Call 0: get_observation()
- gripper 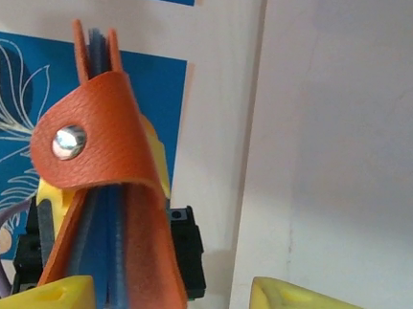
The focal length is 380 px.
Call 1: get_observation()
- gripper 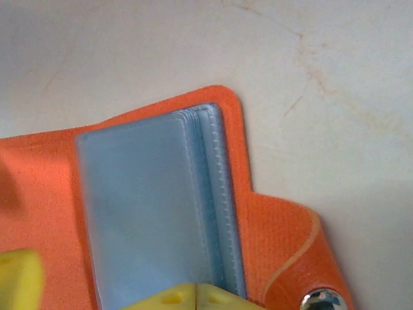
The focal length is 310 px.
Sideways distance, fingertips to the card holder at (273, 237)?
1.9 centimetres to the right

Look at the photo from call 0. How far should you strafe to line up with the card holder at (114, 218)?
1.7 centimetres to the left

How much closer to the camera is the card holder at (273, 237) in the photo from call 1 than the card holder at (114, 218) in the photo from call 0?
3.4 centimetres

